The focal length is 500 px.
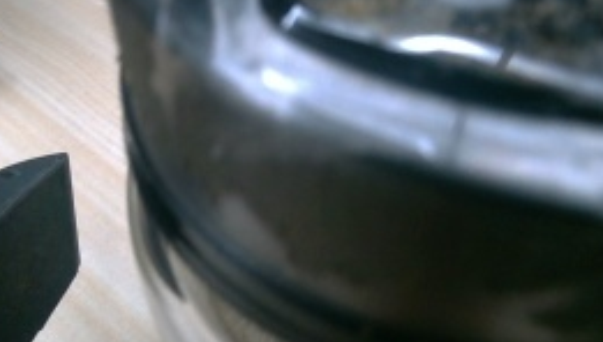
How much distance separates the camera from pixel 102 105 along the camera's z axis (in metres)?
0.128

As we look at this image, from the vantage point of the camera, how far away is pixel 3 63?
13.3 centimetres

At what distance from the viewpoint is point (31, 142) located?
11.7cm

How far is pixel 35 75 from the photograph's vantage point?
13.2cm

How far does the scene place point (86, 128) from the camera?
0.122 m

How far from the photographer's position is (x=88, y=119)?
12.4cm
